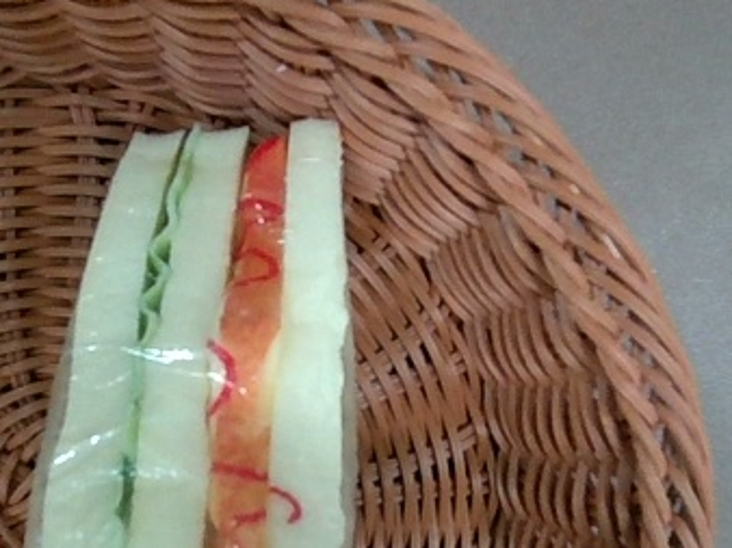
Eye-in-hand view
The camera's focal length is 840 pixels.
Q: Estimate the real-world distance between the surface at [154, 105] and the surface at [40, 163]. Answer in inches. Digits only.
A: 1.3
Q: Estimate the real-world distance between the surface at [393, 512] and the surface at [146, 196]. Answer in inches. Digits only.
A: 4.1
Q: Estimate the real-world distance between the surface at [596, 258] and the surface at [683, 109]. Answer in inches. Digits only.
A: 2.9
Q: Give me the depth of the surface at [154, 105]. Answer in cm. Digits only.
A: 19.8
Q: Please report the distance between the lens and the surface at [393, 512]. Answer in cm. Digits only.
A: 21.4
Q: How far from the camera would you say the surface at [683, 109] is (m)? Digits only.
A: 0.220
